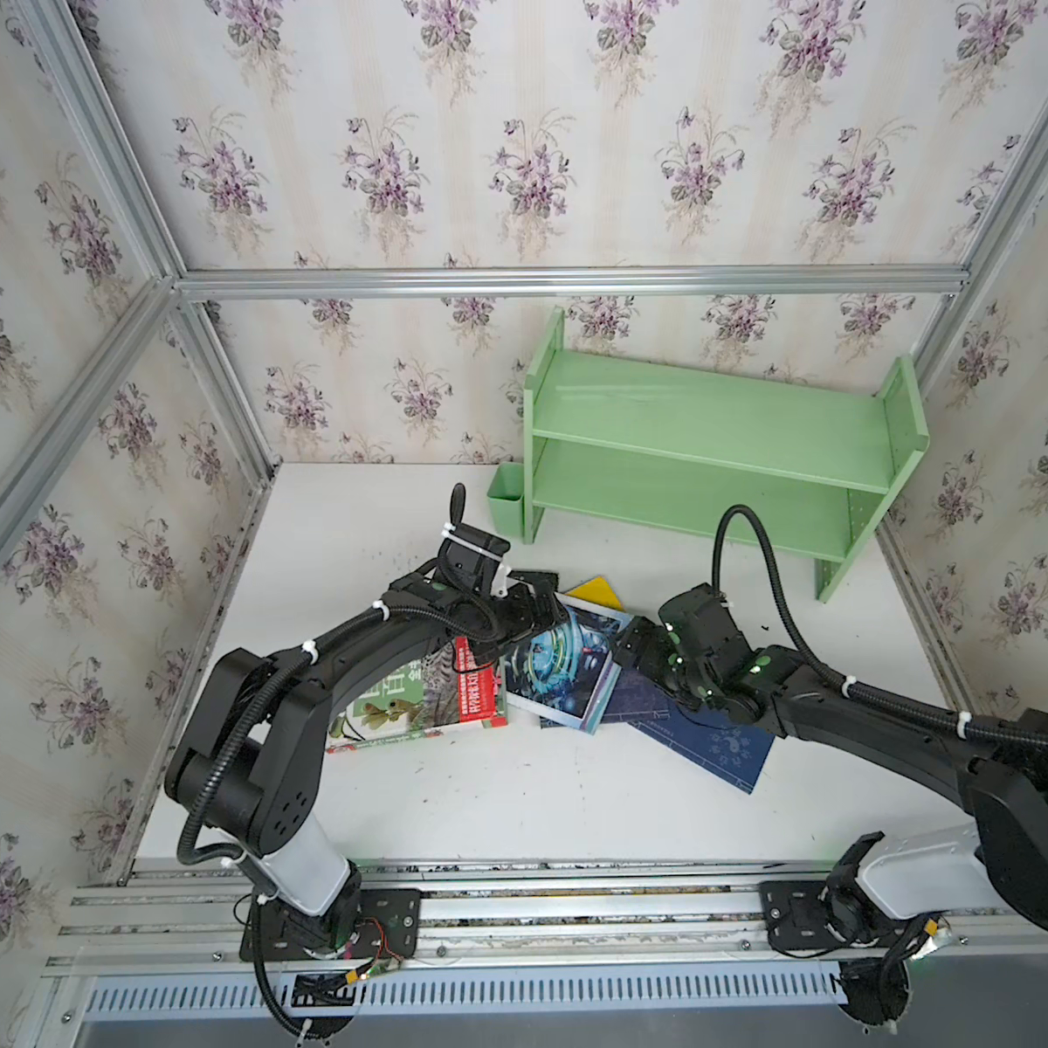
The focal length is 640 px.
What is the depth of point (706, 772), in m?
0.87
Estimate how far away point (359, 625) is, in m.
0.57
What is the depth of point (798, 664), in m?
0.62
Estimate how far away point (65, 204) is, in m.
0.77
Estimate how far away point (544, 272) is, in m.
1.01
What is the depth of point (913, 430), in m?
0.79
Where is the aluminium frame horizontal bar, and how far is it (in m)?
(444, 282), 1.018 m
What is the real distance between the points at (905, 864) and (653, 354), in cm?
83.6
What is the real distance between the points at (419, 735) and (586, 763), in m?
0.23
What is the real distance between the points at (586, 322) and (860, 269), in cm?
43.4
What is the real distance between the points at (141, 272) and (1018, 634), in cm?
136.2
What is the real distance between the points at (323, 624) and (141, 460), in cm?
57.3
